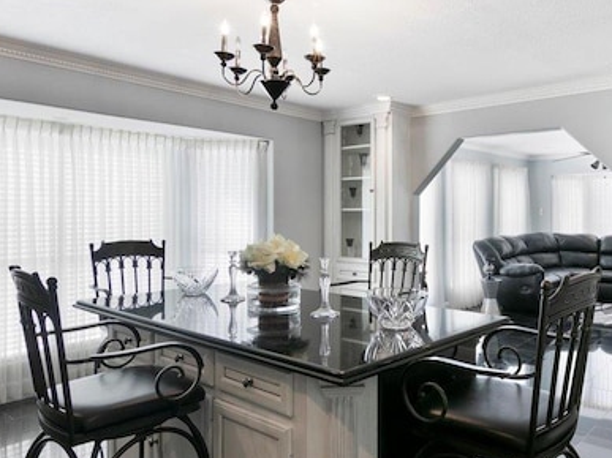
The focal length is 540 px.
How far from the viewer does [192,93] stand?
181 inches

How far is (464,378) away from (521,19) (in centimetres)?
191

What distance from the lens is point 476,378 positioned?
7.03ft

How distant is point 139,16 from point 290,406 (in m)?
2.25

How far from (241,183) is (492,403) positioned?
3744mm

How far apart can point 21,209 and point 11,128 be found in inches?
23.3

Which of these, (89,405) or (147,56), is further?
(147,56)

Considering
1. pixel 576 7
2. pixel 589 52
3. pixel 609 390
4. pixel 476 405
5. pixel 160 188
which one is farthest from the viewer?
pixel 160 188

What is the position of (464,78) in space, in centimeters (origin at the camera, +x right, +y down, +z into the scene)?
(122, -116, 400)

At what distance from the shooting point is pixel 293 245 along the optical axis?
8.29 ft

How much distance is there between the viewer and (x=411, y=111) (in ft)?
17.0

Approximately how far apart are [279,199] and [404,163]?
49.5 inches

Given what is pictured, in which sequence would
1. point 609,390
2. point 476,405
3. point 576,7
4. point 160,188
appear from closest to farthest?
point 476,405, point 576,7, point 609,390, point 160,188

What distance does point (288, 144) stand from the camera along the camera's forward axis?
213 inches

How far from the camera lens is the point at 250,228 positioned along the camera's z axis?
5267mm

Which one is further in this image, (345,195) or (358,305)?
(345,195)

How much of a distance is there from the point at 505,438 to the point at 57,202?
387cm

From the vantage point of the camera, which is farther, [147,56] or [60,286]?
[60,286]

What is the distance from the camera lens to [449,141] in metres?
4.92

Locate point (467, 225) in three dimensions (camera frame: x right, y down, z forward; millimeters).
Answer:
(2384, -58, 7761)

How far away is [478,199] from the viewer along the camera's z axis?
799cm

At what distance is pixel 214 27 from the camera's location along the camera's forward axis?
10.3 ft

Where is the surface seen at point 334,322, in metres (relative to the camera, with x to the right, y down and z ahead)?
(0.13, 0.40, 2.34)
